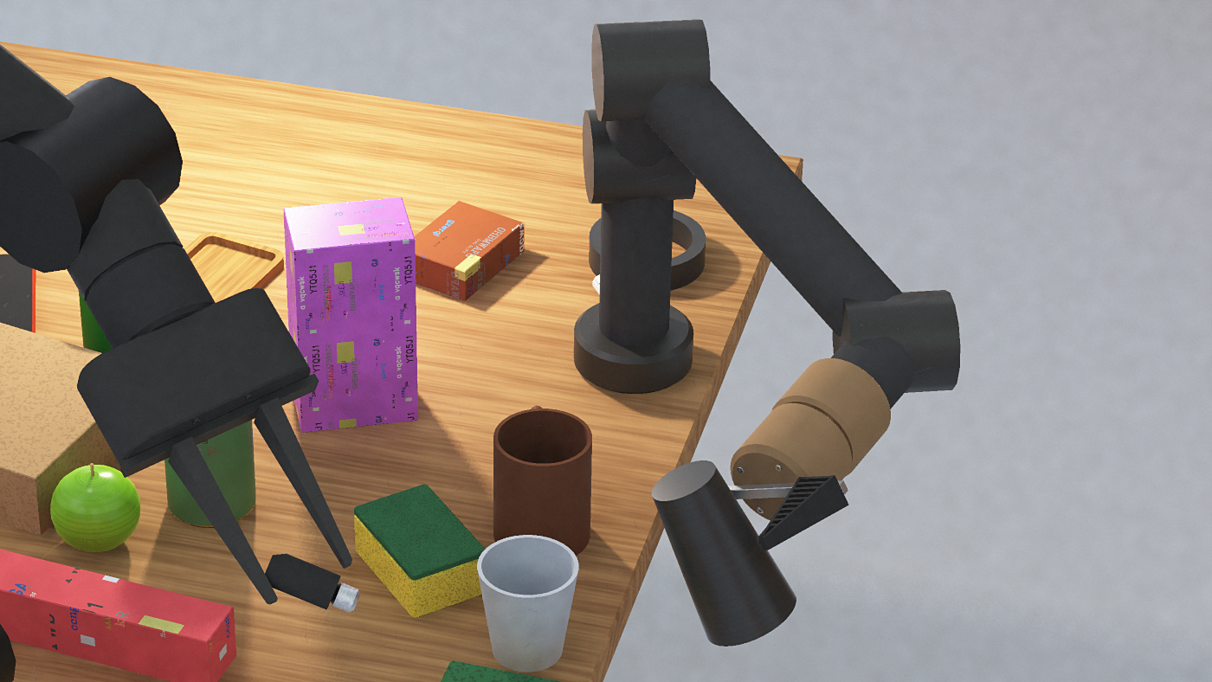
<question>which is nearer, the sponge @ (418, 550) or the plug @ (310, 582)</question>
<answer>plug</answer>
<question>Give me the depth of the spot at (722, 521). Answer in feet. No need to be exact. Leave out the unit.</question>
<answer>7</answer>
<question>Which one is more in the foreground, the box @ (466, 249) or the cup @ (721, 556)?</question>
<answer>cup</answer>
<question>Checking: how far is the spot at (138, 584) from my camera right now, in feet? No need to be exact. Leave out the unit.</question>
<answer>7</answer>
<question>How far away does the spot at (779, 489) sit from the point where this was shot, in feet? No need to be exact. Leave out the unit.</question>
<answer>7</answer>
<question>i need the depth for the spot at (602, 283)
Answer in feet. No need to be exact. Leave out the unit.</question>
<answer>8</answer>
